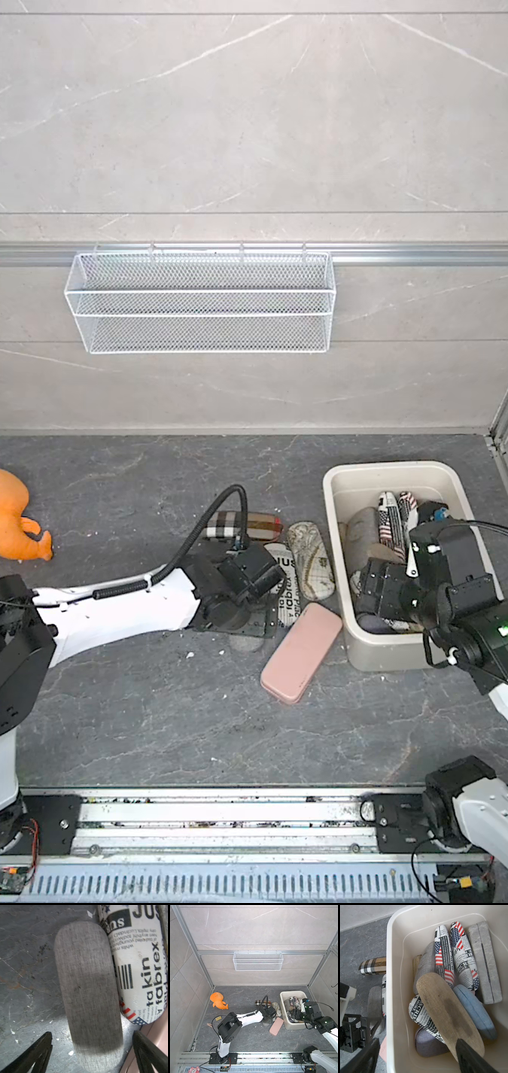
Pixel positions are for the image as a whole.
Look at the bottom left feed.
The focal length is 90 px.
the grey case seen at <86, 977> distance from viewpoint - 9 cm
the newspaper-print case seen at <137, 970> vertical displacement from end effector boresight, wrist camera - Up 6 cm
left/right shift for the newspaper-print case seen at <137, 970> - Right 4 cm
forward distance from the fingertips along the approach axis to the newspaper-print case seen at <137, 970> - 3 cm
